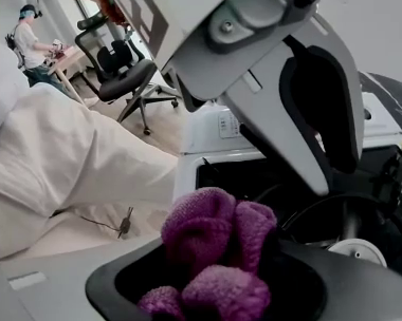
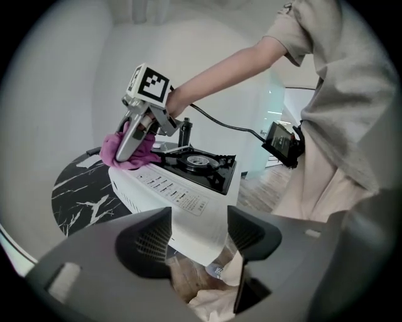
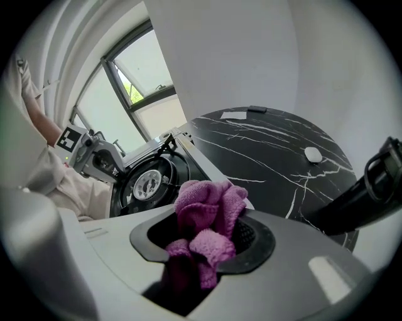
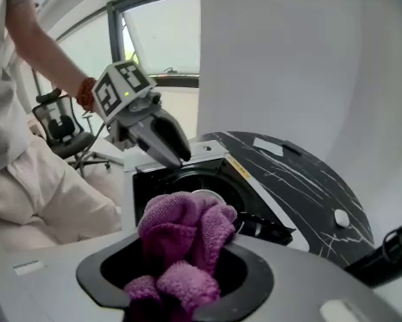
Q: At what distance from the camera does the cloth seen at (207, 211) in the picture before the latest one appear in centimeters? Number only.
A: 7.3
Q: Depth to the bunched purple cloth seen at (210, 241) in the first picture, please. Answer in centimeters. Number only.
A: 5.5
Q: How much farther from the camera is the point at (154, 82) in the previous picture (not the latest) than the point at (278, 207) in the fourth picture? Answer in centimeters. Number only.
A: 85.3
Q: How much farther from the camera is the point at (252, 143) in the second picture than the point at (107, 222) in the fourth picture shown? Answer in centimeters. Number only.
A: 133.3
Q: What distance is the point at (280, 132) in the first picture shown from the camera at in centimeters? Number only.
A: 9.5
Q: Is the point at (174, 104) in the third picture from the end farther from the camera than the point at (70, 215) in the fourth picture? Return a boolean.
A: false
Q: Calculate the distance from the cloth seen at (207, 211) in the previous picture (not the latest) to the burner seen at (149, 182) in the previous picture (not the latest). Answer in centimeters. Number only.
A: 15.6
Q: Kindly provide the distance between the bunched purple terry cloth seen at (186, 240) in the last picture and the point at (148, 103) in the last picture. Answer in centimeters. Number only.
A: 20.3
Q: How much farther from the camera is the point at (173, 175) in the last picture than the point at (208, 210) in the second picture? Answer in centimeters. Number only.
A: 12.9
